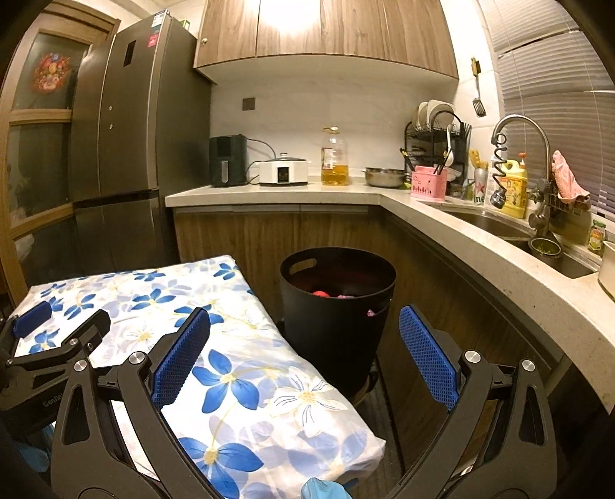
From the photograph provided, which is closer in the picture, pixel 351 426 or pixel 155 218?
pixel 351 426

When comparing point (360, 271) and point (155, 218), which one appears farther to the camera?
point (155, 218)

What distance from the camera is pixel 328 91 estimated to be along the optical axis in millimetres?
1264

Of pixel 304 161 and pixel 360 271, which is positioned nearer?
pixel 360 271

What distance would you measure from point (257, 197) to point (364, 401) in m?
0.974

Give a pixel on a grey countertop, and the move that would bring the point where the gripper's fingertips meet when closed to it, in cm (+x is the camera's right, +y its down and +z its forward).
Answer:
[480,245], offset (28.4, -3.4, 17.3)

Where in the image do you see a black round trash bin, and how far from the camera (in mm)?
(338, 307), 334 mm

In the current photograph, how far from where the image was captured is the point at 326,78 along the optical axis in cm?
123.2

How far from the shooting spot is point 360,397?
0.514 metres

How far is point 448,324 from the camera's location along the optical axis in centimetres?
41.7

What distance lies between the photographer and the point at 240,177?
1247mm

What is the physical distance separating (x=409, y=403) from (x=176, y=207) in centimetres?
120.9

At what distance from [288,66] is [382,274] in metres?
1.262

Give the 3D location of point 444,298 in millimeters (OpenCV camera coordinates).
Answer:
(314, 123, 448)

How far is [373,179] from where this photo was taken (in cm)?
124.1

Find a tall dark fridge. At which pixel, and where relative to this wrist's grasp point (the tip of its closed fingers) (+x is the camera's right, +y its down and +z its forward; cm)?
(123,153), offset (-81.1, -44.2, 62.4)

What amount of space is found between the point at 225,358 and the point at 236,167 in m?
1.127

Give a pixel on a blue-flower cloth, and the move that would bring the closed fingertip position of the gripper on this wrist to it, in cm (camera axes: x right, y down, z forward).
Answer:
[161, 303], offset (-29.0, 8.3, 27.0)

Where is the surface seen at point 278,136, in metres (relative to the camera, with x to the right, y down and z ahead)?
(-0.167, -0.678, 1.366)

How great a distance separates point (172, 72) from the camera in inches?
30.22

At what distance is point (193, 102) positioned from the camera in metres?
1.057
